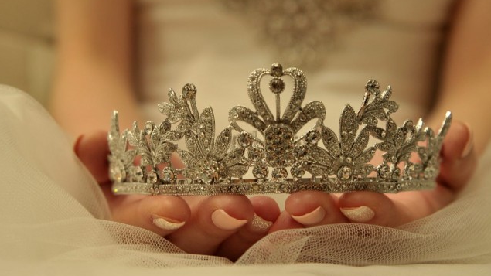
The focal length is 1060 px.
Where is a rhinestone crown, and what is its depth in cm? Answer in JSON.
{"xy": [275, 147], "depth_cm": 47.9}
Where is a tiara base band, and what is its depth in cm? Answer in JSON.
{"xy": [270, 188], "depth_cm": 47.7}
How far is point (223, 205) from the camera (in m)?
0.447
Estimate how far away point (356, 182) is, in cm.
47.8
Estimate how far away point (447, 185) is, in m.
0.547
